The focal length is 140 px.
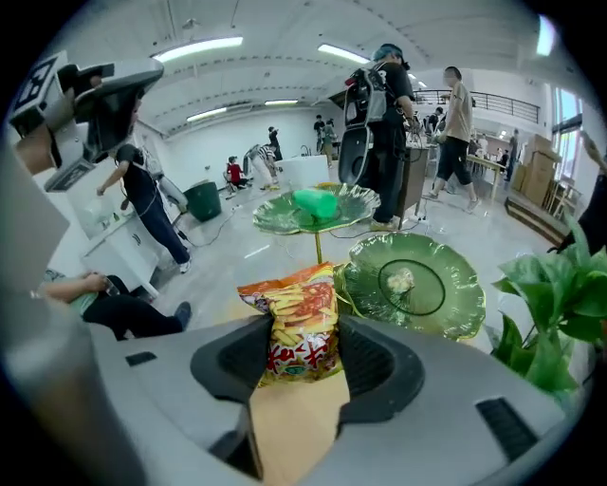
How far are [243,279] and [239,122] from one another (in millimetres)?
5859

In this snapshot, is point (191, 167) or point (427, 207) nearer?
point (427, 207)

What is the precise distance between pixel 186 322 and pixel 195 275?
58.2 centimetres

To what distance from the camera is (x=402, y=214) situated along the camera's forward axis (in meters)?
1.174

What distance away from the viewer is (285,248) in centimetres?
136.0

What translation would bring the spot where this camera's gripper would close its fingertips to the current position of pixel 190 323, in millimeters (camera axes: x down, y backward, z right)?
(513, -689, -827)

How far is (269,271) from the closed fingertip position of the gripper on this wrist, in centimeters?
107.9

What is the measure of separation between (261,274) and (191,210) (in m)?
2.226

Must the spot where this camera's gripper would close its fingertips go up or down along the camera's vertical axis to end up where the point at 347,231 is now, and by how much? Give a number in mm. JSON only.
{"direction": "up", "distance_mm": 192}

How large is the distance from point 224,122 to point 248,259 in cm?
562.6

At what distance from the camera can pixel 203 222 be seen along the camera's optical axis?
2.419 meters

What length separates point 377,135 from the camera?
2.573 ft

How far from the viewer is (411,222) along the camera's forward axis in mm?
1339

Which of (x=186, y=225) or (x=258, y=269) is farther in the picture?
(x=186, y=225)

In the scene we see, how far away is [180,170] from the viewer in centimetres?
381.2

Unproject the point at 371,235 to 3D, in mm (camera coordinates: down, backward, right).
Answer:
(-85, -1285, 621)

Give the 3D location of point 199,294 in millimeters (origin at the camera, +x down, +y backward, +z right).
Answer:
(420, -1015, -892)

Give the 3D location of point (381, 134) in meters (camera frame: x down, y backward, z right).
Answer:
(-0.749, -0.763, 0.516)

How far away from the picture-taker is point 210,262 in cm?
136.3

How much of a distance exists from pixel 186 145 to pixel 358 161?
5.954 m

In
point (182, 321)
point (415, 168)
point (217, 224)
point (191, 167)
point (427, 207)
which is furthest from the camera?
point (191, 167)

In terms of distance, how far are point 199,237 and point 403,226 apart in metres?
2.705

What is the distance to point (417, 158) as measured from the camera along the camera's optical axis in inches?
35.81

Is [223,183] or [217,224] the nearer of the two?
[217,224]

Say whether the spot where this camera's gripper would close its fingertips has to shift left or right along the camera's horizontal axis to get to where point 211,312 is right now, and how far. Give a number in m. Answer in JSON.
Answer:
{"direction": "left", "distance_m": 0.665}

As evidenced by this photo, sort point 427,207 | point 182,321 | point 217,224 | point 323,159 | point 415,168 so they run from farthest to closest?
point 323,159 → point 217,224 → point 427,207 → point 415,168 → point 182,321

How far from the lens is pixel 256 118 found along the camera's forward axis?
4.176m
